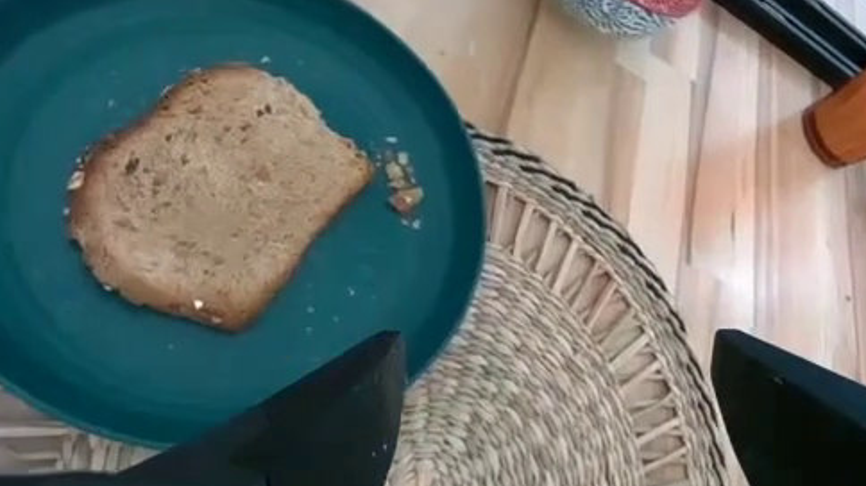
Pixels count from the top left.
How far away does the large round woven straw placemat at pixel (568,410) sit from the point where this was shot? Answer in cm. 29 centimeters
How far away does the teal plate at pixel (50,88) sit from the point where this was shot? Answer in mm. 205 millimeters
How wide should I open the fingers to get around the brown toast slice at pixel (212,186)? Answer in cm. 11 centimeters
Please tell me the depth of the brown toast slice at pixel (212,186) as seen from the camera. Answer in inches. 9 inches
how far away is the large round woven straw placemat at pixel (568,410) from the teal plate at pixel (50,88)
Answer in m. 0.25 meters
